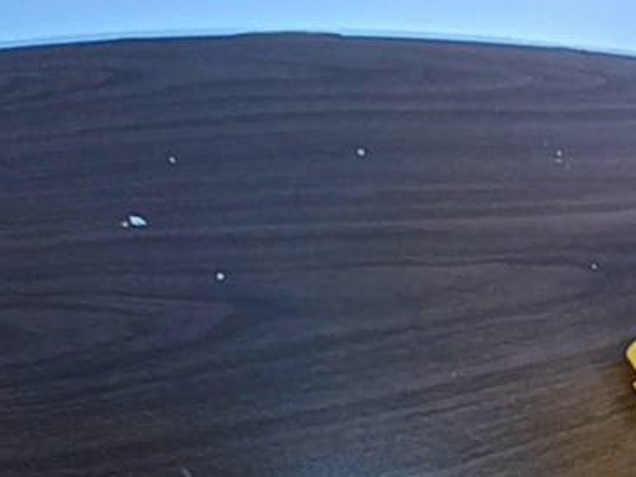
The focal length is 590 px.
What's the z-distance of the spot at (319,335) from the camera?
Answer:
10.5 in
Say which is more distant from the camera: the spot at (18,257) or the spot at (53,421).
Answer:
the spot at (18,257)
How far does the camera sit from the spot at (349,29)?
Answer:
17.7 in
